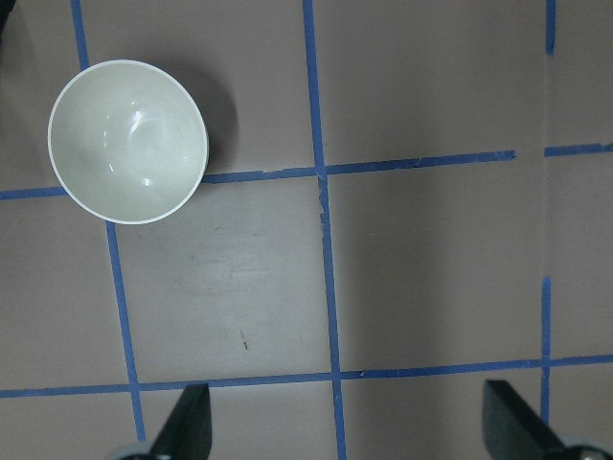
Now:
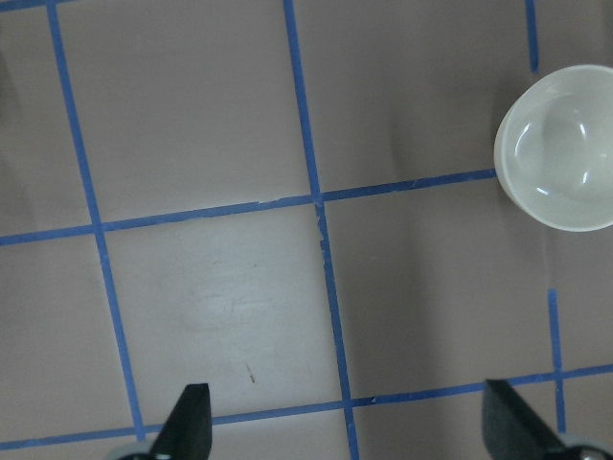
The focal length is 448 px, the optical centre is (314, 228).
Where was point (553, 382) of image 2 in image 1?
[539, 369]
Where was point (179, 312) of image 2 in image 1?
[179, 275]
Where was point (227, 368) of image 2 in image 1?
[222, 333]
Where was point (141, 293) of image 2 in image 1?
[143, 254]
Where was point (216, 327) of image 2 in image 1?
[214, 292]
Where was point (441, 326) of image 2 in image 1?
[433, 306]
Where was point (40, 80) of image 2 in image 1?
[56, 37]
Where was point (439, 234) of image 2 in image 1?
[438, 215]
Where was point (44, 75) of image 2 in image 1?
[60, 32]
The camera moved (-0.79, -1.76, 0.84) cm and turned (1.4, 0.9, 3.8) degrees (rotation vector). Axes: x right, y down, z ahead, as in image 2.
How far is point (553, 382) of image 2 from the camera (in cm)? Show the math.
In image 1: (539, 369)
Lens distortion: small
With the camera's turn undone = (539, 369) rotated by (-1.4, -0.9, -3.8) degrees = (541, 365)
Shift in y = 365 - 382 = -17 px
Pixels from centre = 365 - 228 = 137 px
Depth = (focal length * move down - pixels from centre * move ahead) / shift = (448 * (-1.76) - 137 * 0.84) / (-17) = (-788.48 - 115.08) / (-17) = -903.56 / (-17) = 53.2 cm
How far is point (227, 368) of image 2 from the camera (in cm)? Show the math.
In image 1: (222, 333)
Lens distortion: small
With the camera's turn undone = (222, 333) rotated by (-1.4, -0.9, -3.8) degrees = (222, 351)
Shift in y = 351 - 368 = -17 px
Pixels from centre = 351 - 228 = 123 px
Depth = (focal length * move down - pixels from centre * move ahead) / shift = (448 * (-1.76) - 123 * 0.84) / (-17) = (-788.48 - 103.32) / (-17) = -891.8 / (-17) = 52.5 cm
